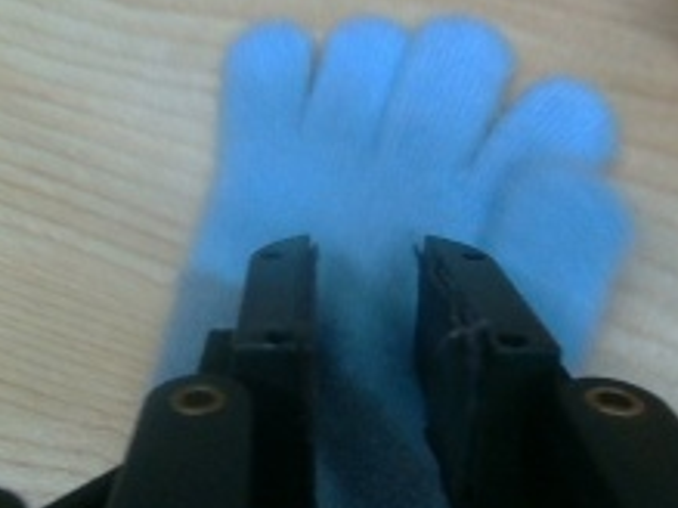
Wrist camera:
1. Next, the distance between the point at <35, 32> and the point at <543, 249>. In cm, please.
around 12.1 centimetres
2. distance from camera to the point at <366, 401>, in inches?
around 3.8 inches
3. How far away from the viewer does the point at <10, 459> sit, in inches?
around 4.5 inches
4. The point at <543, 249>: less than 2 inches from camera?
no
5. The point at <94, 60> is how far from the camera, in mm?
around 147 millimetres
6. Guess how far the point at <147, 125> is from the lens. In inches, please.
around 5.5 inches
